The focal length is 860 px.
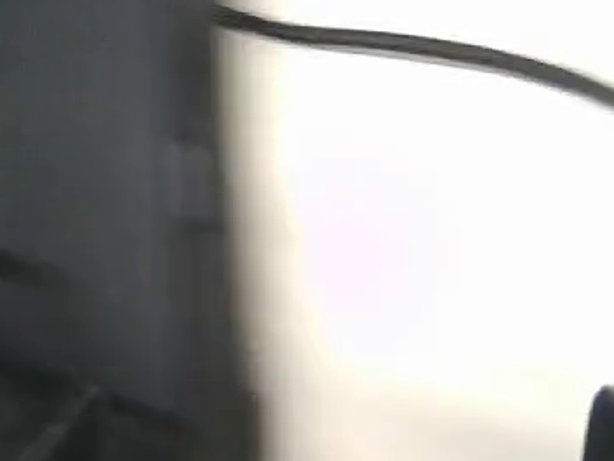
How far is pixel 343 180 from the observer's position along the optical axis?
30.7 cm

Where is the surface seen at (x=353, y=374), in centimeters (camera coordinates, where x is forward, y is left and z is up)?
(30.1, -1.7, -5.1)

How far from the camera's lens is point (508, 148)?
291 millimetres

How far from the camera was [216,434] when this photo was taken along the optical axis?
0.262 meters

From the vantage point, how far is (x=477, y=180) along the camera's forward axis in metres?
0.293

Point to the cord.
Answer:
(500, 61)

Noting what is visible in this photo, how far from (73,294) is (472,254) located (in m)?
0.132

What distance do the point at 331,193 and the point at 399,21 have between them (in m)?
0.065

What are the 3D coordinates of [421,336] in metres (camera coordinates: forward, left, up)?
(0.295, -0.040, -0.037)

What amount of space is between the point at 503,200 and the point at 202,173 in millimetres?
102

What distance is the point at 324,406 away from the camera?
30.3cm

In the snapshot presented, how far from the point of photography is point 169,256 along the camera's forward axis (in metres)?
0.260

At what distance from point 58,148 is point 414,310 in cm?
13.0

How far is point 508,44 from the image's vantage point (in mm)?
293

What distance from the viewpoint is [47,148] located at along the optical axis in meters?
0.273
